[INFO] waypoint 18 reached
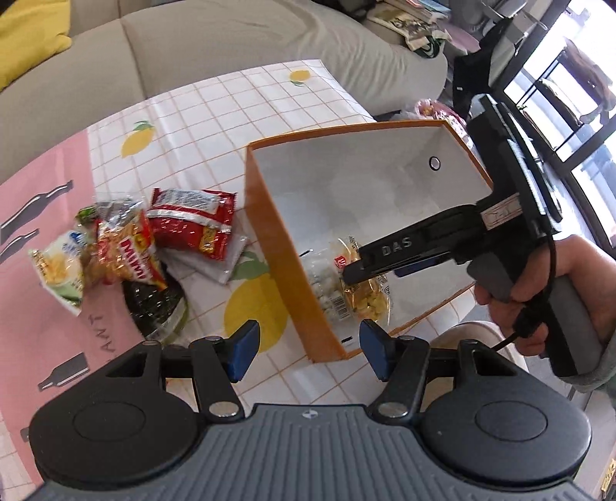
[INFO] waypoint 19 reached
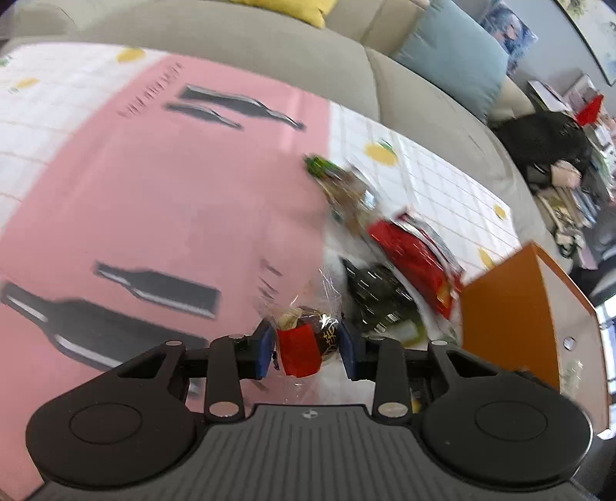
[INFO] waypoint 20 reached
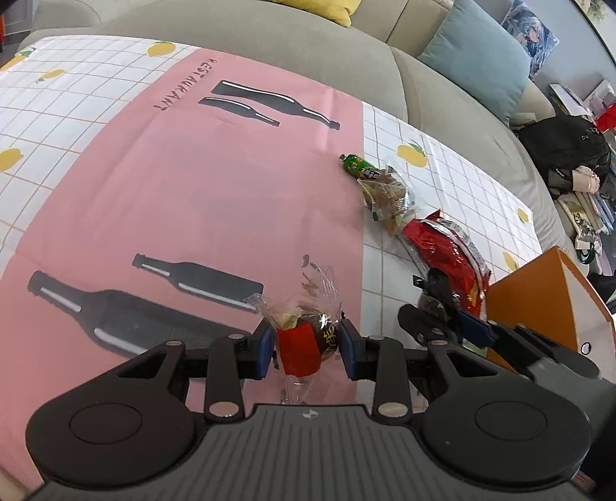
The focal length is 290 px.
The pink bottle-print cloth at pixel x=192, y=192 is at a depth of 22.6 cm.
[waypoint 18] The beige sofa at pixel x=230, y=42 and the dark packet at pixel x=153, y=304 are 58.9 cm apart.
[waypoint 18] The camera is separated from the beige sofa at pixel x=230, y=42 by 50.1 cm.
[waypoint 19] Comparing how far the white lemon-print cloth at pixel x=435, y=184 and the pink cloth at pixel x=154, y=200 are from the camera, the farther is the white lemon-print cloth.
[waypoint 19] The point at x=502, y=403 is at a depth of 5.3 cm.
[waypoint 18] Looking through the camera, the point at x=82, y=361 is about 24.0 cm away.
